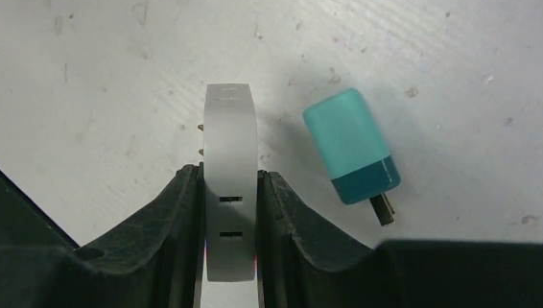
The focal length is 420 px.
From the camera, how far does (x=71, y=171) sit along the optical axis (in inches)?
10.17

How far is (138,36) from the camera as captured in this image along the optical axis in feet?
0.770

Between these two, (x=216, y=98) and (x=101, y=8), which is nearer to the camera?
(x=216, y=98)

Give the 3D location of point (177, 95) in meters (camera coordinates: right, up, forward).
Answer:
(-0.054, 0.034, 0.234)

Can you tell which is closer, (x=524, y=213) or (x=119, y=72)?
(x=524, y=213)

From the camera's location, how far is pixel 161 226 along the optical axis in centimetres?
9.0

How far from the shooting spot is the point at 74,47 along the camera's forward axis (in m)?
0.246

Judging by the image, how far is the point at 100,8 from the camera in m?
0.238

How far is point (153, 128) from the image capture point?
0.788 ft

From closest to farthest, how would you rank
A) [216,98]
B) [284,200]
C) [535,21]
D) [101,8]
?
[284,200], [216,98], [535,21], [101,8]

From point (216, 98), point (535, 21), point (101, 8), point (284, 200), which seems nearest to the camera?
point (284, 200)

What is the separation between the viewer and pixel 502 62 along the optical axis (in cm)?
19.4

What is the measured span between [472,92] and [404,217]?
0.068m

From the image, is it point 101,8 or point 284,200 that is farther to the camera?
point 101,8

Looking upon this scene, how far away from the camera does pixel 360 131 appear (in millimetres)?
172

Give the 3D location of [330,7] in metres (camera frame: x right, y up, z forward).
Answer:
(0.029, 0.074, 0.208)

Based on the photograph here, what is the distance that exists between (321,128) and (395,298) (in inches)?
5.55

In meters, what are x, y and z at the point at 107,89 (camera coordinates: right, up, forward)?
(-0.100, 0.039, 0.244)

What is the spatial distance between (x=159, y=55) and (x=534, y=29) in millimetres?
187

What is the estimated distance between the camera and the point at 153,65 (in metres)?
0.235

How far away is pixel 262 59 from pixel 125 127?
0.307ft

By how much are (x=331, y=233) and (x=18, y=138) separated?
10.02 inches

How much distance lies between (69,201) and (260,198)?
0.184 metres
